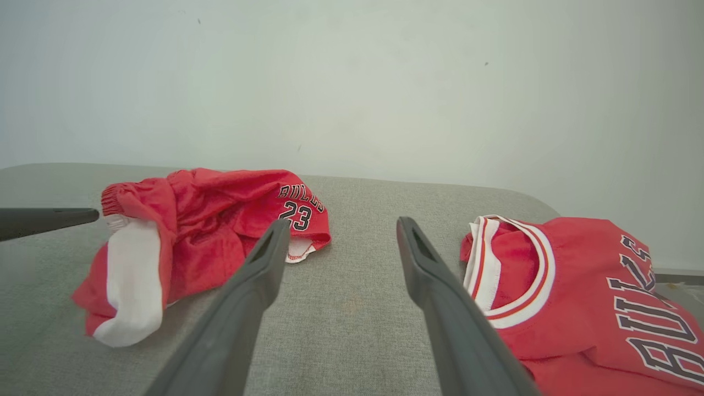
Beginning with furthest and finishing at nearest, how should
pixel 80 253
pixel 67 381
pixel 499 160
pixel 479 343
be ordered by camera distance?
pixel 499 160 → pixel 80 253 → pixel 67 381 → pixel 479 343

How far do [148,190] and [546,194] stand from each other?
774 mm

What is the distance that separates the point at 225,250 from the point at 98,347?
11.5 centimetres

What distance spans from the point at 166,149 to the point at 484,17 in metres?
0.744

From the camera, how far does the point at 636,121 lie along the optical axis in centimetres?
54.8

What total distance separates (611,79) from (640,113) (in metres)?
0.110

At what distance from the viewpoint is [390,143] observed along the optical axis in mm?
609

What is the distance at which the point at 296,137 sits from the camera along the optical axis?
2.011ft

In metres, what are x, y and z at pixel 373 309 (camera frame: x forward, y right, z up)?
(0.232, 0.018, -0.081)

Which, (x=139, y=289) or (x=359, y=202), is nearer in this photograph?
(x=139, y=289)

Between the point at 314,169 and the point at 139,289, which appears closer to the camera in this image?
the point at 139,289

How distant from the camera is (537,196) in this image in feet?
2.126

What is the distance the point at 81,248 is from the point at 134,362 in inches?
6.46

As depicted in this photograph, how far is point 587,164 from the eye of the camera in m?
0.603

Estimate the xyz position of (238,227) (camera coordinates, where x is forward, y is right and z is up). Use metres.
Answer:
(0.280, -0.120, -0.011)

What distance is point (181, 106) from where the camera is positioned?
23.31 inches

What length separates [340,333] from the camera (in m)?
0.213

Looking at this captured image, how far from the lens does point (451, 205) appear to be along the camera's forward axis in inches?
15.95

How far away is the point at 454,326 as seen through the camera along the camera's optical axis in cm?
6.7

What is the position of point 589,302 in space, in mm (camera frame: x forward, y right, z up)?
(221, 203, -73)

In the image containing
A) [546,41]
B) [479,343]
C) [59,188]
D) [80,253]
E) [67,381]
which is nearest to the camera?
[479,343]

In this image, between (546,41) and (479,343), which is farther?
(546,41)

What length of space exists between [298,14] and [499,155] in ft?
1.678
